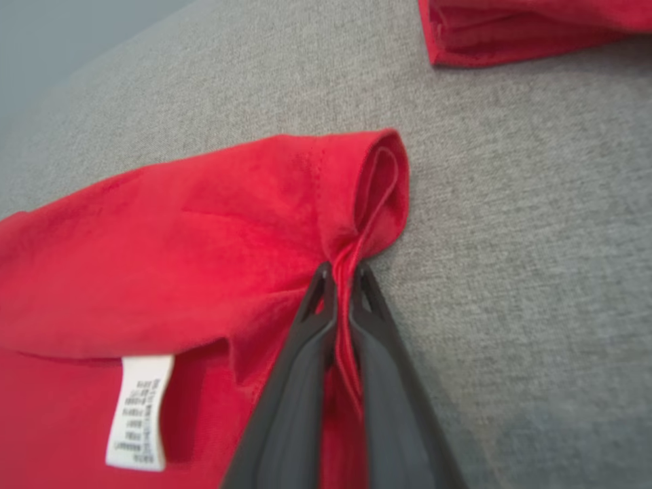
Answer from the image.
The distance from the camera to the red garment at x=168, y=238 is 13.1 cm.
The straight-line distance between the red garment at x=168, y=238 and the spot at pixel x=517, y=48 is 14.1 cm.
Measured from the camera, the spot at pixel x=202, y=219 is 12.5 cm away.
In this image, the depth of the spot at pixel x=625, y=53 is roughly 9.5 cm.
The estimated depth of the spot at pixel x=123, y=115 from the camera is 20.4 cm.
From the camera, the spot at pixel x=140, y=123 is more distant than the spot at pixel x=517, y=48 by 8.4 cm.
